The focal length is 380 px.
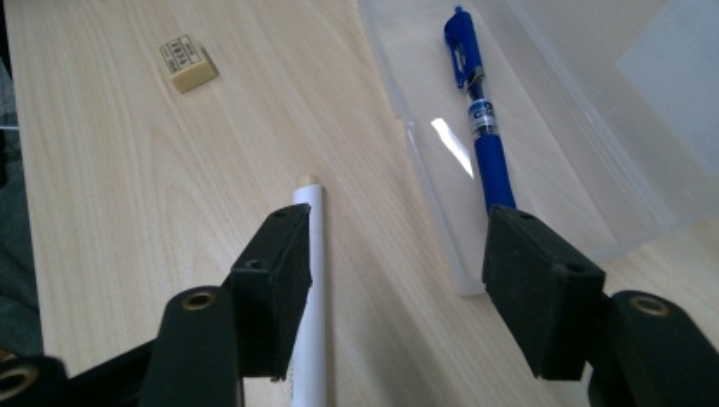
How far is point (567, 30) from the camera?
207 mm

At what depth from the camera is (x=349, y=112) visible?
196 millimetres

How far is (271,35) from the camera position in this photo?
0.23 m

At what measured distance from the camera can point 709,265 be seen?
0.14 m

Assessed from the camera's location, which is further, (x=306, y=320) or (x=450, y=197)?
(x=450, y=197)

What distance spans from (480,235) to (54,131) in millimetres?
235

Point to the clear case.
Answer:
(652,126)

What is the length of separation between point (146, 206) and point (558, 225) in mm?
187

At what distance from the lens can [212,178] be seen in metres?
0.18

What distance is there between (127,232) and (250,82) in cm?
10.2

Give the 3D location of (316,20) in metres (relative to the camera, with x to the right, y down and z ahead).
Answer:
(-0.026, -0.114, 0.234)

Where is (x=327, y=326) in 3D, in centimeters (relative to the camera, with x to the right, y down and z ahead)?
(-1.2, 4.8, 14.7)

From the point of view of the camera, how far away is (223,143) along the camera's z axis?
19.5cm

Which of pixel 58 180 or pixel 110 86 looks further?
pixel 110 86

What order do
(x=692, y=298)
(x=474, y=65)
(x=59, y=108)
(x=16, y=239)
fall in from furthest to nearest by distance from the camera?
(x=16, y=239) > (x=59, y=108) > (x=474, y=65) > (x=692, y=298)

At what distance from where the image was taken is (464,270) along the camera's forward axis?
5.92 inches

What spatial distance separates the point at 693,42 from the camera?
116 millimetres

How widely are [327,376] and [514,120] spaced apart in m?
0.14
